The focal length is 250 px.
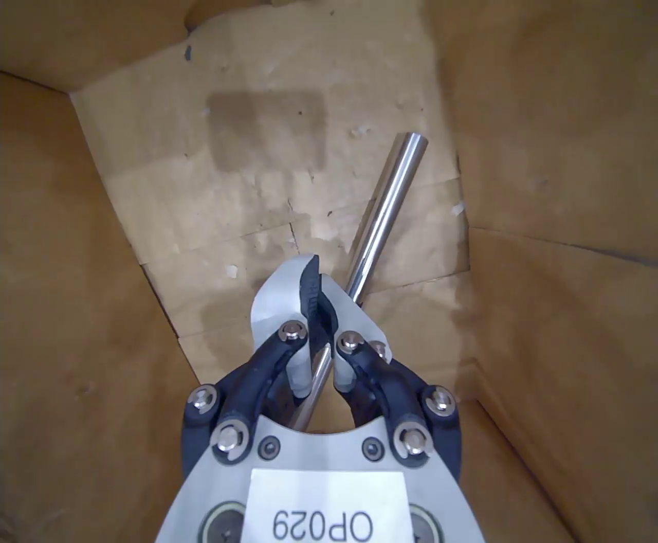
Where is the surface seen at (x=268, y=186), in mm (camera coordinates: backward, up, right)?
(-540, 201, -114)

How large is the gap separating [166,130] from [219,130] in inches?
4.80

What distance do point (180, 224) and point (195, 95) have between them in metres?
0.276

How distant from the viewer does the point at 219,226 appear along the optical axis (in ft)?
1.884

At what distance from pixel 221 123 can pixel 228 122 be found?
15 millimetres

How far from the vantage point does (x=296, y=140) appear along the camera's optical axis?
0.510 meters

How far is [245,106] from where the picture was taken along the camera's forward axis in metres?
0.492

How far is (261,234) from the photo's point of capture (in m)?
0.571

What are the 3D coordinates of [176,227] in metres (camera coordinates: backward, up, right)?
(-0.576, 0.119, -0.341)

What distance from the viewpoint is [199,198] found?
55.3cm

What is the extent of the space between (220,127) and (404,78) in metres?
0.386

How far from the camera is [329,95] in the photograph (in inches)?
18.93

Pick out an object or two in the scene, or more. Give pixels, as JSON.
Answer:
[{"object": "metal rod", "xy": [385, 205]}]

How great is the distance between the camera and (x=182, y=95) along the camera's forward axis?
19.47 inches

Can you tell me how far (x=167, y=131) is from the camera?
1.686 feet
